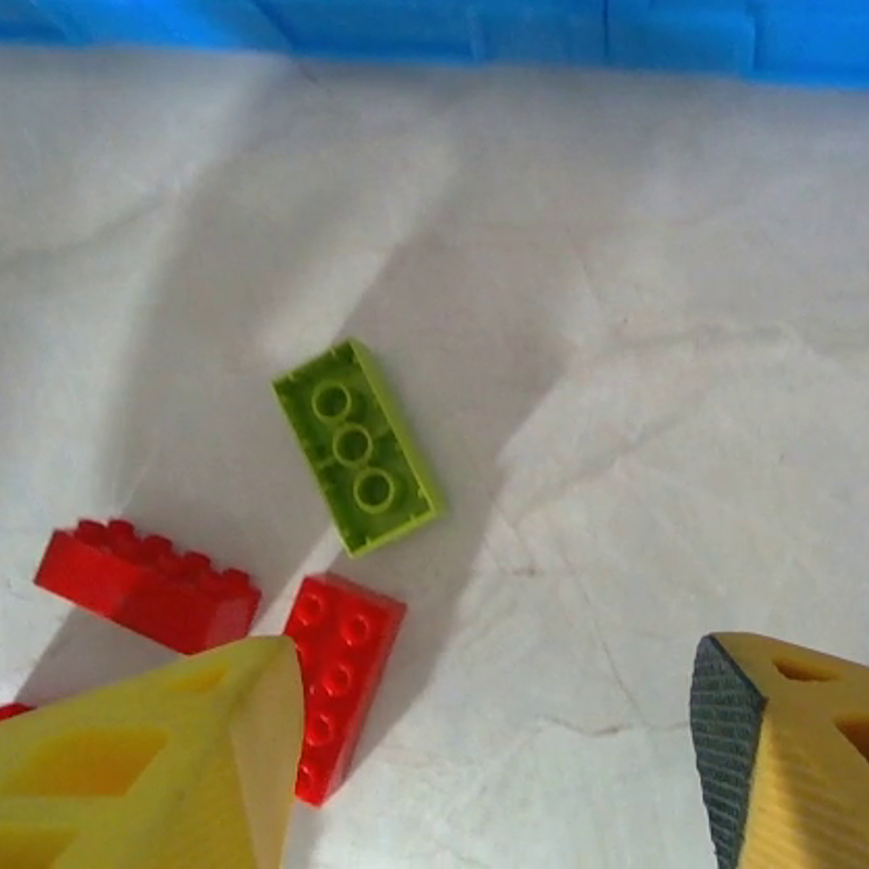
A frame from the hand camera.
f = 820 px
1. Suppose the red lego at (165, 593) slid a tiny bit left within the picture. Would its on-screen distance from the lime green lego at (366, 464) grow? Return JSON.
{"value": "yes"}
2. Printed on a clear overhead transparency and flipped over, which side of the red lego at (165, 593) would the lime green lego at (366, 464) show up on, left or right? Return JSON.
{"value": "left"}
